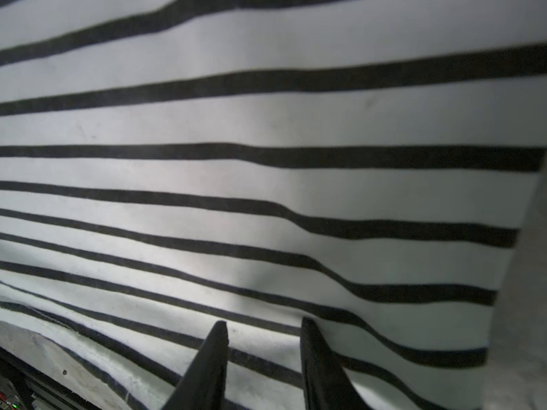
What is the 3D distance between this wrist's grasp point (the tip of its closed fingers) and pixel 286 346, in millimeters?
17

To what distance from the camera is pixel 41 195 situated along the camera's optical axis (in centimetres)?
10.3

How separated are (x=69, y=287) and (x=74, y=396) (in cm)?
15.7

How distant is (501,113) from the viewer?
5.1cm

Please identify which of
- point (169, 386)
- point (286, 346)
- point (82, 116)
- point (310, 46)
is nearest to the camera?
point (310, 46)

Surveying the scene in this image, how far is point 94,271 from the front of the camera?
0.12m

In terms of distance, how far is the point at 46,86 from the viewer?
0.07 meters

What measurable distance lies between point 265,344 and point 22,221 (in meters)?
0.15

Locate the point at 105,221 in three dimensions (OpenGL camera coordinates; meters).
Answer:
(-0.076, -0.007, -0.099)

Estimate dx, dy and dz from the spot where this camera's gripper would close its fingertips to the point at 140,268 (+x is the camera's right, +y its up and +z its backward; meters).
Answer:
(-0.059, 0.021, -0.014)

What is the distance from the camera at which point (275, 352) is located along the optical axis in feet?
0.35

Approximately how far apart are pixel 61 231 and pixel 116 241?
3.7cm

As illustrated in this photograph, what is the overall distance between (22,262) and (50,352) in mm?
100

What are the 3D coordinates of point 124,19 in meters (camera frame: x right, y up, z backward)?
(-0.039, 0.046, -0.058)

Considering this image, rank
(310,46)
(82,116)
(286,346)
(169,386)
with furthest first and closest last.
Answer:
(169,386) > (286,346) > (82,116) > (310,46)

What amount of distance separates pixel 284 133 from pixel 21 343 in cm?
31.1

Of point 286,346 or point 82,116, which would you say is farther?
point 286,346

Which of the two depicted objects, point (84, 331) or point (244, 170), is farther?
point (84, 331)

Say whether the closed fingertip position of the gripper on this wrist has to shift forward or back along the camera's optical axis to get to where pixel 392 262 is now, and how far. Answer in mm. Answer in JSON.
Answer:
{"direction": "back", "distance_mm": 21}

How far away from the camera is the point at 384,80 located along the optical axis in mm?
53

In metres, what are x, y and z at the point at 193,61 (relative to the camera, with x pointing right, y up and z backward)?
(-0.021, 0.035, -0.058)

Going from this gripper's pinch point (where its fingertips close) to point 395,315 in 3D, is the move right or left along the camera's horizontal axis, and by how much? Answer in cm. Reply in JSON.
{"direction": "right", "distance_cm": 4.7}

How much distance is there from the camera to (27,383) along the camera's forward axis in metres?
0.23

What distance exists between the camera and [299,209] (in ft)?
0.24

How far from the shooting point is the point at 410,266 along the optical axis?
0.241ft

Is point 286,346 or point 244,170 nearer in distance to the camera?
point 244,170
